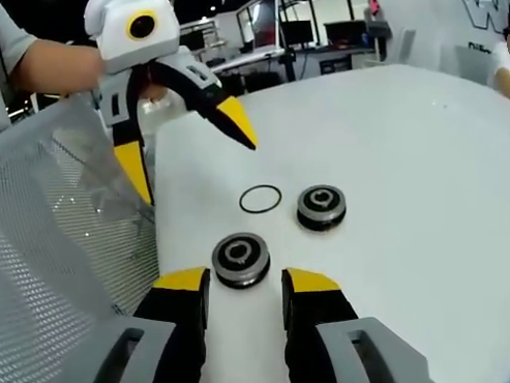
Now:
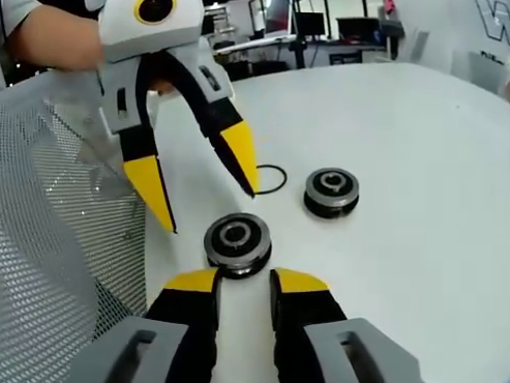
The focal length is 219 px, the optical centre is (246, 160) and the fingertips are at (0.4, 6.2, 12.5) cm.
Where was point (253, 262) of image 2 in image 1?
[255, 274]
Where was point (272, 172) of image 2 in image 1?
[268, 191]
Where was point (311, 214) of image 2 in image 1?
[304, 228]
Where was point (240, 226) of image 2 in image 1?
[242, 244]
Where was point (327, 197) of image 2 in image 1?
[317, 212]
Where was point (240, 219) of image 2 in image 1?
[242, 238]
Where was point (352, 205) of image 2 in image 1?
[340, 217]
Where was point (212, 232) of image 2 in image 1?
[218, 250]
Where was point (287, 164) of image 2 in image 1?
[281, 182]
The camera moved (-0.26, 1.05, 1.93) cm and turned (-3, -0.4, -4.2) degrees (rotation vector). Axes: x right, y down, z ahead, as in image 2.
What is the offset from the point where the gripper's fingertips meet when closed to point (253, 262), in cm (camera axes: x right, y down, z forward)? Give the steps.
Match in image 1: (255, 274)
Lens distortion: too large to triangulate
Estimated depth ≈ 11.7 cm
Right of the camera ≈ 0.4 cm
Down from the camera ≈ 5.9 cm
From the fingertips = (right, down, depth) − fingertips = (0.4, 5.9, 11.7) − (0.4, 6.2, 12.5) = (0.0, -0.3, -0.8) cm
If I closed now, would that point be between the fingertips? yes
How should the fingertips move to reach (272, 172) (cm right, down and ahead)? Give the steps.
Match in image 1: (268, 191)
Lens distortion: small
With the camera's turn undone = (268, 191) rotated by (3, 0.4, 4.2) degrees = (268, 181)
Parallax in y = 181 − 172 = 9 px, too small to triangulate
Estimated depth ≈ 20.7 cm
Right of the camera = (x − centre x) × depth ÷ focal length = (272 − 246) × 20.7 ÷ 219 = 2.5 cm
Down from the camera = (y − centre y) × depth ÷ focal length = (172 − 160) × 20.7 ÷ 219 = 1.1 cm
From the fingertips = (right, down, depth) − fingertips = (2.5, 1.1, 20.7) − (0.4, 6.2, 12.5) = (2.1, -5.1, 8.2) cm
If I closed now, would that point be between the fingertips? no
